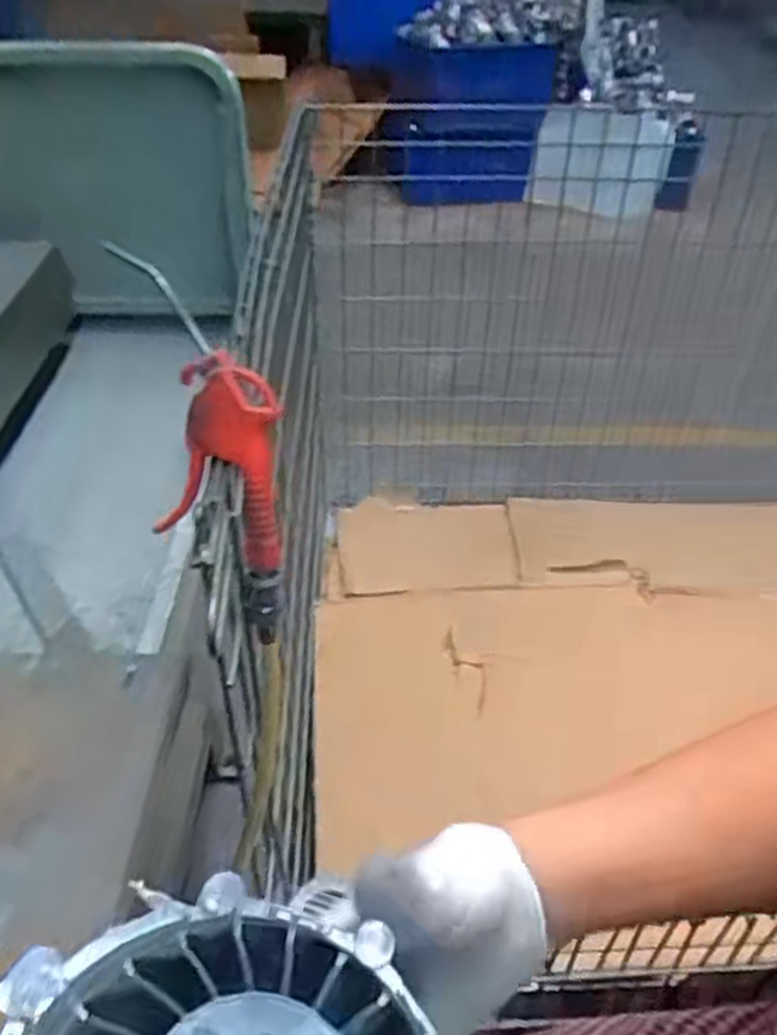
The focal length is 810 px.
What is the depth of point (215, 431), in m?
0.492
